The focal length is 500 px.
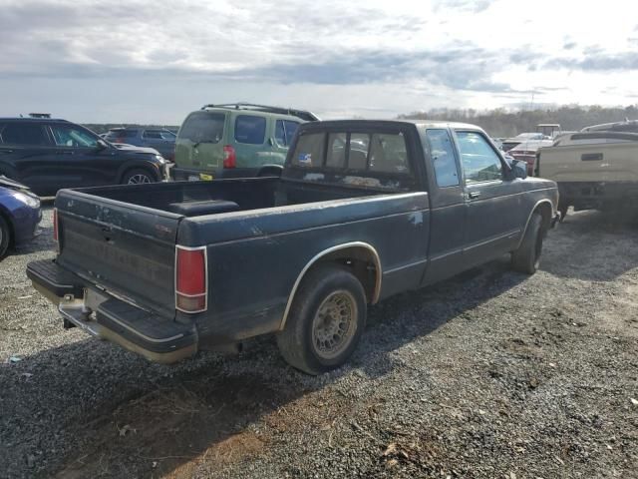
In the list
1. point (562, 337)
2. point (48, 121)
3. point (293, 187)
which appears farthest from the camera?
point (48, 121)

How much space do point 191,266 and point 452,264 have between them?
2.74 metres

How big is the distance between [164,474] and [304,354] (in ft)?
3.76

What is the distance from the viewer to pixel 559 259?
22.9 ft

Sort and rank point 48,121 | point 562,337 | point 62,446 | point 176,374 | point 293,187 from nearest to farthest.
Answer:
point 62,446, point 176,374, point 562,337, point 293,187, point 48,121

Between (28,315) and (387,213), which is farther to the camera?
(28,315)

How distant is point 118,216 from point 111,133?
19874 mm

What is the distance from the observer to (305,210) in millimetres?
3180

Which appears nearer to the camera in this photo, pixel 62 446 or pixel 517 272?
pixel 62 446

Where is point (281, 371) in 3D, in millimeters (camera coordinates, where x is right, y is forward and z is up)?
(-275, 3656, -970)

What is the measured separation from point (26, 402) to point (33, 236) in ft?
13.2

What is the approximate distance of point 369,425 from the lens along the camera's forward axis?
3.01 meters

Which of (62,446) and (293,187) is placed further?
(293,187)

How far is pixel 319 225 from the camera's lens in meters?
3.24

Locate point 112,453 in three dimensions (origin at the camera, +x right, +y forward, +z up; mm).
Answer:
(-1128, 2715, -1166)

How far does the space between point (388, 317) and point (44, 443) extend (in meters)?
2.93

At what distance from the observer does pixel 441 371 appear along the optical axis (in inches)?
145

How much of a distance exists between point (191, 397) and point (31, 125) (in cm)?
839

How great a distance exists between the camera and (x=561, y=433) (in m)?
3.01

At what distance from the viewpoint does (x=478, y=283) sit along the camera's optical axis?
227 inches

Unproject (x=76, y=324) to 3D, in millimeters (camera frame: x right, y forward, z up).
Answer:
(-1586, 3252, -557)

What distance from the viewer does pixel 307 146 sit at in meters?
5.12

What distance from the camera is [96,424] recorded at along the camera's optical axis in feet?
9.70
